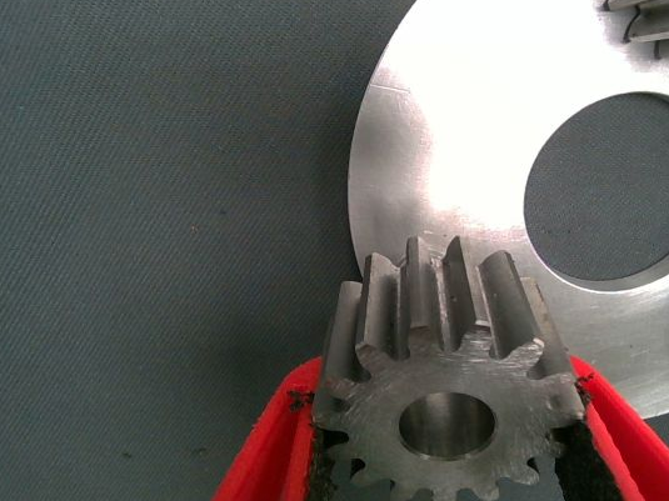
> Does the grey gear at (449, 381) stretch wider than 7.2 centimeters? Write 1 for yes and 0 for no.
0
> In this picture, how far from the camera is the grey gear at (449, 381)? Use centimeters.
Maybe 7.0 centimeters.
